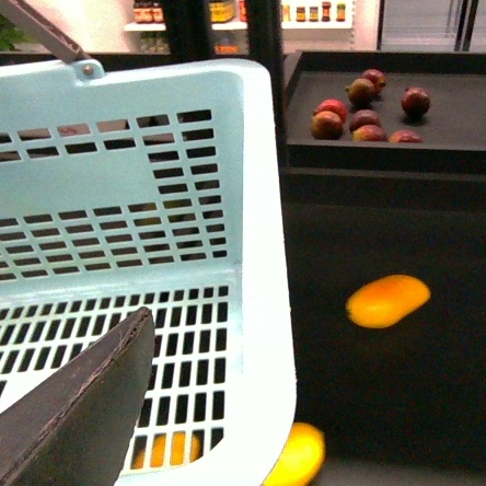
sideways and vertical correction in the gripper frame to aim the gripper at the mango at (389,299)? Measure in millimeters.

Right 103 millimeters / down 272 millimeters.

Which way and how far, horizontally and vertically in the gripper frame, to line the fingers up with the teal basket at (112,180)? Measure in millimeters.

Left 154 millimeters / down 68 millimeters.

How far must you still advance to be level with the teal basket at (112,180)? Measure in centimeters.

23.8 centimeters.

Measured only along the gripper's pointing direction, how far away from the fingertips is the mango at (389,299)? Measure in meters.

0.342 meters.

